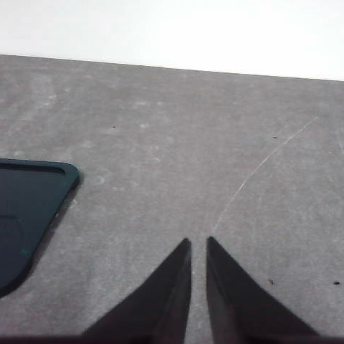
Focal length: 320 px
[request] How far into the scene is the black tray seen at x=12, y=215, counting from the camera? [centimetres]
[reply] Approximately 29.3 cm.
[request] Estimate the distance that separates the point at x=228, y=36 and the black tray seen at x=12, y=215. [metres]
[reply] Approximately 0.538 m.
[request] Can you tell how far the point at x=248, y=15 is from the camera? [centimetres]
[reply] Approximately 62.9 cm.
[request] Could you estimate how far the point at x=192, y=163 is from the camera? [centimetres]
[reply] Approximately 38.4 cm.
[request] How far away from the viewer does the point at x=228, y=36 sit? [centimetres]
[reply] Approximately 65.1 cm.
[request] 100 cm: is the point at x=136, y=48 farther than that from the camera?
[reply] No.
